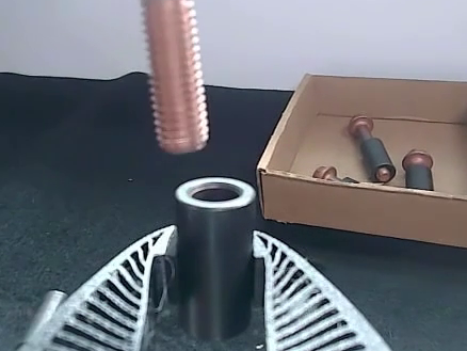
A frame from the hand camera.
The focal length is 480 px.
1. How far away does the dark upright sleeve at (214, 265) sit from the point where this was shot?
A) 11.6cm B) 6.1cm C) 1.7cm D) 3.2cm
A)
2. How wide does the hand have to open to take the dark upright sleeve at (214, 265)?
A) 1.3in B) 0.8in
B)
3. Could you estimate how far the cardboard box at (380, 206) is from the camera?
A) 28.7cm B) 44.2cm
A)
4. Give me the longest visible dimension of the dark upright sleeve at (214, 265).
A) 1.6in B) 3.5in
A)
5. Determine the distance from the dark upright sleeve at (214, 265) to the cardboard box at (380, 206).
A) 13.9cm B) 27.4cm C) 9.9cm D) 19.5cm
D)
